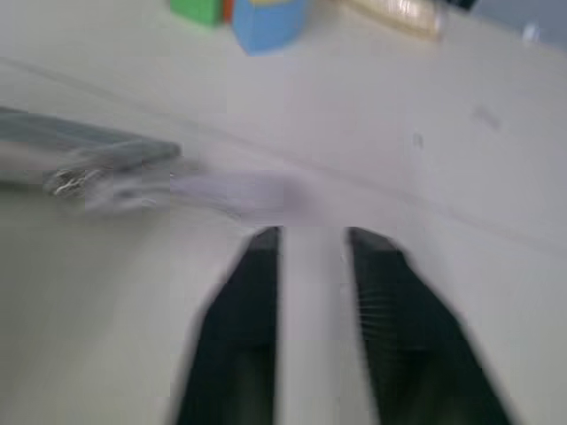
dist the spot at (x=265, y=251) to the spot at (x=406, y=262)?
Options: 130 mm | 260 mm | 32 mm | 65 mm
32 mm
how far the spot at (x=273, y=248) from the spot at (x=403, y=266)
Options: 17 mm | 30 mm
30 mm
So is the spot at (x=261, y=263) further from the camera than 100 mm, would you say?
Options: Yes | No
No
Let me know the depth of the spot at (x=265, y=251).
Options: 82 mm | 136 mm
82 mm
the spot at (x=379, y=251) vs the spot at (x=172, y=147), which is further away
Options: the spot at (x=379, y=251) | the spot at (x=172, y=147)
the spot at (x=172, y=147)
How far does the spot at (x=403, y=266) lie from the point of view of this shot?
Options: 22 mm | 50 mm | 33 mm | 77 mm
77 mm
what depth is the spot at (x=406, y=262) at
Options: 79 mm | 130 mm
79 mm
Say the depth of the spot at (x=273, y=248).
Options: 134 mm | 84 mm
84 mm
